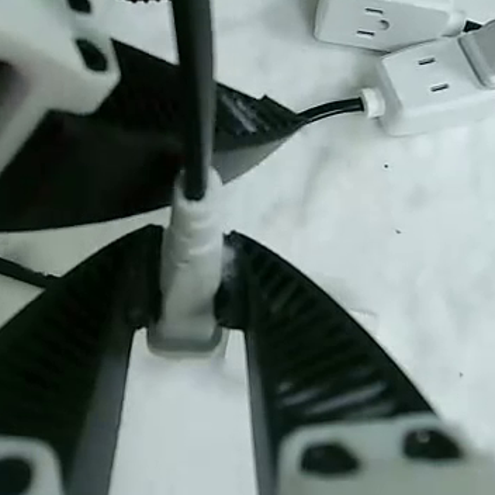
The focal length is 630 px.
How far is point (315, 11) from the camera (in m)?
0.279
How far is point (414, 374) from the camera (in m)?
0.213
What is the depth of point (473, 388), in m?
0.213
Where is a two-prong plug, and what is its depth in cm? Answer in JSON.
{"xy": [183, 314], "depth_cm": 12.5}
